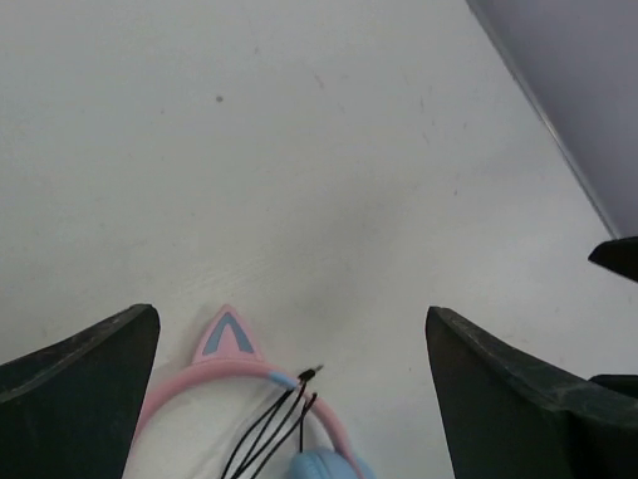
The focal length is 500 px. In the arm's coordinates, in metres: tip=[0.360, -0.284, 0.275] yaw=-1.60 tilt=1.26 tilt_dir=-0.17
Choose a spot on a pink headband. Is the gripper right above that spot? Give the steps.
Pink headband: at (225, 356)
Where the gripper would land: (169, 389)
Gap right in the picture ≈ 0.041 m
Gap up in the picture ≈ 0.027 m
Picture right, in the arm's axes = (cos(yaw), sin(yaw)) = (cos(-1.60), sin(-1.60)) = (-0.029, -1.000)
Picture up, in the arm's axes = (-sin(yaw), cos(yaw)) = (1.000, -0.029)
Move = gap right * picture right + gap up * picture up = 0.041 * (-0.029, -1.000) + 0.027 * (1.000, -0.029) = (0.026, -0.042) m
Goal = tip + move = (0.360, -0.284) + (0.026, -0.042) = (0.386, -0.326) m
Distance to move = sqrt(0.026^2 + (-0.042)^2) = 0.049 m
Lined up (within 0.02 m)? 0.049 >= 0.02, so no
